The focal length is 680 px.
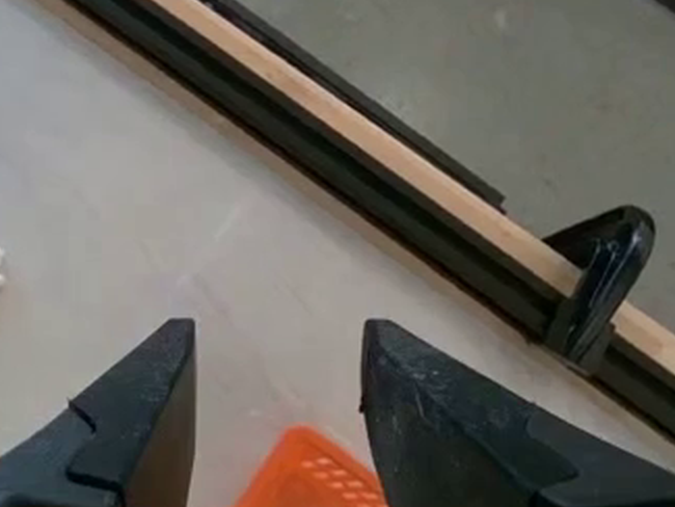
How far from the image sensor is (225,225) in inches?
12.12

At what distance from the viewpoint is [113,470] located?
0.059m

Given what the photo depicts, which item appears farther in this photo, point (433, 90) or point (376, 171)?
point (433, 90)

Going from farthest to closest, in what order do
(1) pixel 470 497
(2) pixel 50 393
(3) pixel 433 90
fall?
(3) pixel 433 90 → (2) pixel 50 393 → (1) pixel 470 497

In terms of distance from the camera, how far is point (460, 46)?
135.5 cm

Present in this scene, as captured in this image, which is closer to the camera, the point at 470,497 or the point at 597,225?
the point at 470,497

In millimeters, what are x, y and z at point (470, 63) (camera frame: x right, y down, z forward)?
(250, -367, 1351)

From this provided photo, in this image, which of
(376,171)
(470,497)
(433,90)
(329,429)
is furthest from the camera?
(433,90)

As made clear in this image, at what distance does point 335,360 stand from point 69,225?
134 millimetres

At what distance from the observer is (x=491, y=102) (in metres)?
1.340

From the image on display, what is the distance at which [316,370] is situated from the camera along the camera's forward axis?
30.2 cm

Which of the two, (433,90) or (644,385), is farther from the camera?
(433,90)

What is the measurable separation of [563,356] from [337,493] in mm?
113

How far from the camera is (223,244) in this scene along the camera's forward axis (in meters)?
0.306

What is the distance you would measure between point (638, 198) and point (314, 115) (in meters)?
1.199

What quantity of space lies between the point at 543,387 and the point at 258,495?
0.457 ft

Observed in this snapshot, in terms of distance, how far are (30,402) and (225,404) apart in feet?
0.275

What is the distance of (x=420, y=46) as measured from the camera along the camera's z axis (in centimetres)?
133.4

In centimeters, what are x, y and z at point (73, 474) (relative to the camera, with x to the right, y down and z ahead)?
(-2.4, 2.0, 5.8)

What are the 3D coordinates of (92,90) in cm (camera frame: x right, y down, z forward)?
(-11.7, -7.8, 30.9)

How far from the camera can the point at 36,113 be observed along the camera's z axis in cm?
30.1

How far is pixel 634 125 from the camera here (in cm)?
140.8

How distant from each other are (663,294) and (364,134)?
116.9 cm
